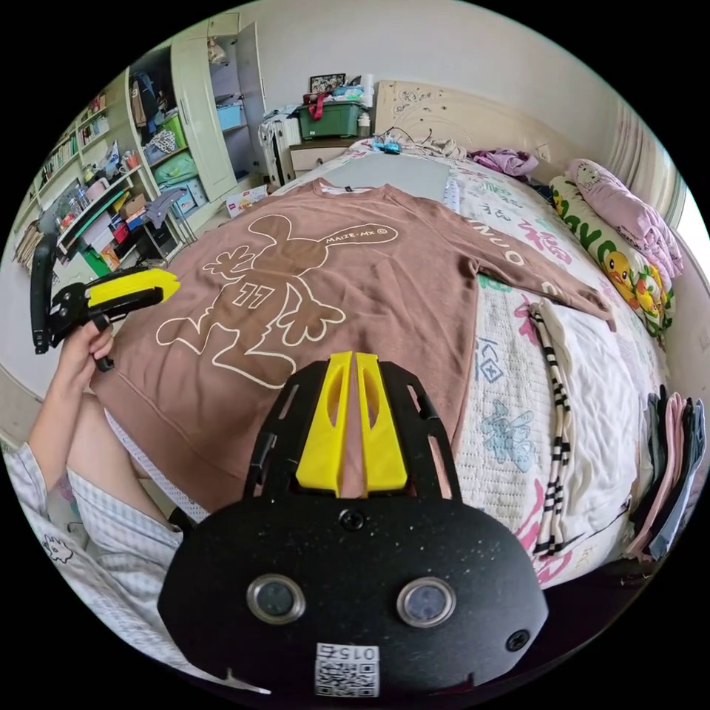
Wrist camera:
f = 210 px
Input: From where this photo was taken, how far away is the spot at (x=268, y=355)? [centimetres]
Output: about 30.5 cm
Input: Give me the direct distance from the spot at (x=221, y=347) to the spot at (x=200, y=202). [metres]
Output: about 2.834 m
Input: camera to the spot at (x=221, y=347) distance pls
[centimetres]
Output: about 31.2 cm
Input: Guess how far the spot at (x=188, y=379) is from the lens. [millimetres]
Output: about 283 mm
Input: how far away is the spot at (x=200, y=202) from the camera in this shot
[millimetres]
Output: about 1643 mm
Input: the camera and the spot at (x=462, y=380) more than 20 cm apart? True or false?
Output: true
